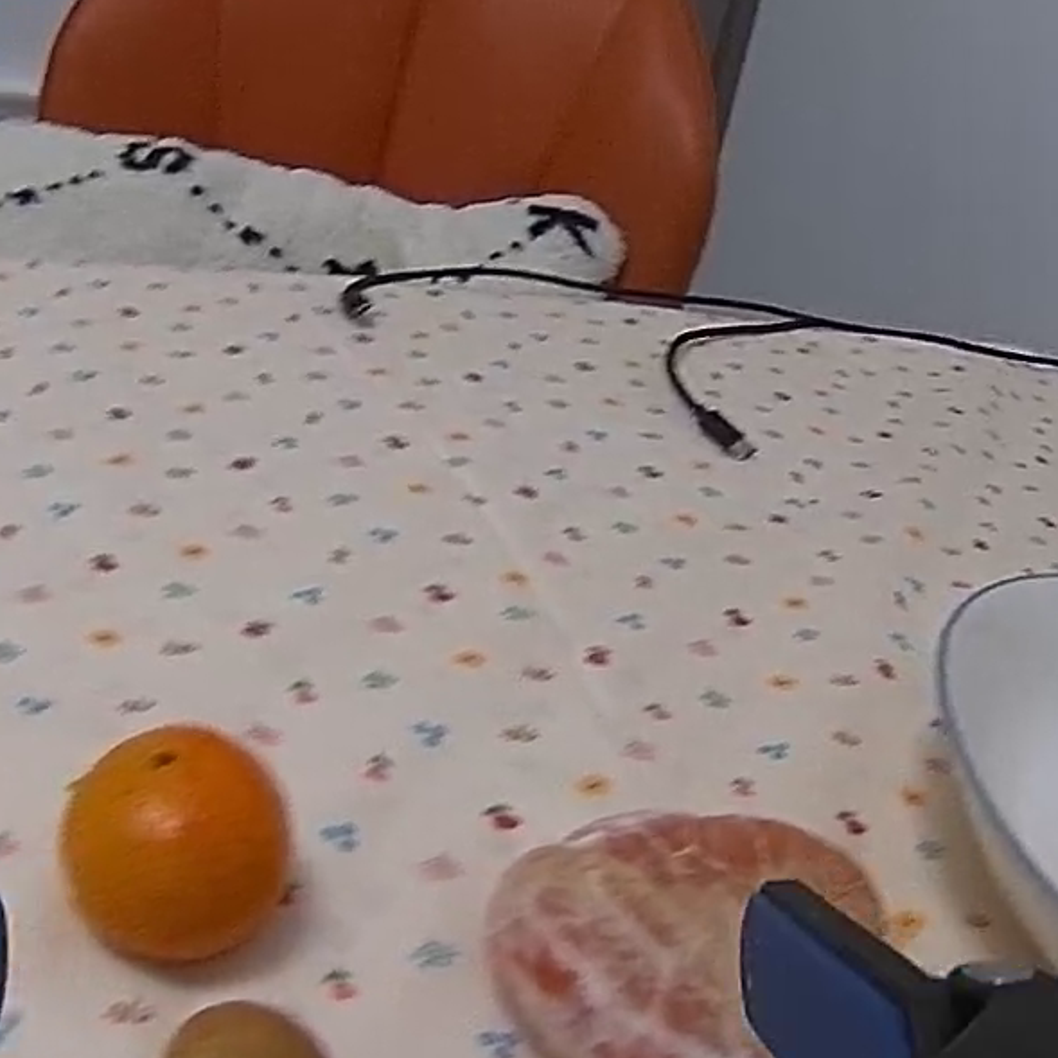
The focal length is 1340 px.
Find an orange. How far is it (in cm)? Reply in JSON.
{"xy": [178, 846], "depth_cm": 22.0}
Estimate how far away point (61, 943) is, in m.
0.23
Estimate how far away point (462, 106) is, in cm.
93.2
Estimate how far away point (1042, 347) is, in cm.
125.5
